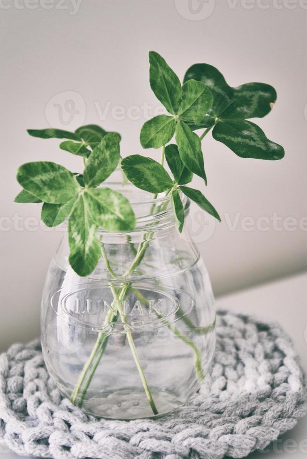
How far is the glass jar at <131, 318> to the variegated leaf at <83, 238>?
6 cm

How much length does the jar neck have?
4 cm

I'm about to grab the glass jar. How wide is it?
8 cm

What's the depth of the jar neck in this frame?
36 cm

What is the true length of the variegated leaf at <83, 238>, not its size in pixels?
3 cm

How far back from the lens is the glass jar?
35 cm

